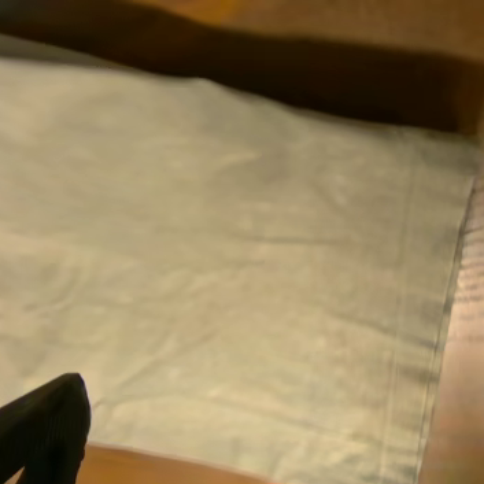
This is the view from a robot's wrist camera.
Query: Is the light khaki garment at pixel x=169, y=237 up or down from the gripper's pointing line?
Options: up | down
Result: down
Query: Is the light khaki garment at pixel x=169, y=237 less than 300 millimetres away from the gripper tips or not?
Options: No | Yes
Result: Yes
